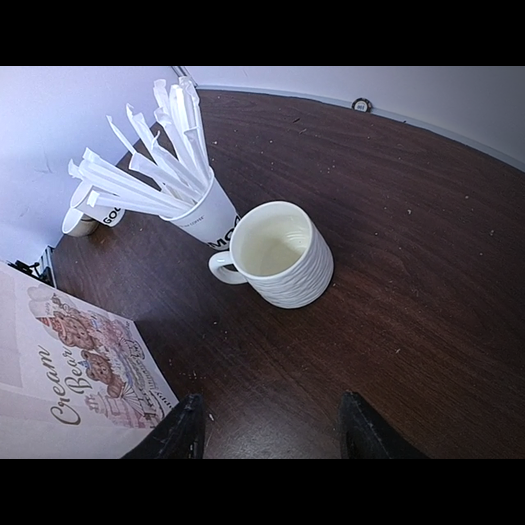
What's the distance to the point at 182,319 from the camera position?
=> approx. 38.4 cm
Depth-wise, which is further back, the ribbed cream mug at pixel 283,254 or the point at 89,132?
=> the point at 89,132
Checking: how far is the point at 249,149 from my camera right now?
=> approx. 49.0 cm
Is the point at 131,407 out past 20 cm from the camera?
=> yep
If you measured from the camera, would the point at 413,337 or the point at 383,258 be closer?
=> the point at 413,337
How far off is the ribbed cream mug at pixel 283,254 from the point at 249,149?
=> approx. 25.2 cm
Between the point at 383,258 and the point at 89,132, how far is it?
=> approx. 85.7 cm
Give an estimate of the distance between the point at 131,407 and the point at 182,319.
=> approx. 15.9 cm
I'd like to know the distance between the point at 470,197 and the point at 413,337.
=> approx. 20.1 cm
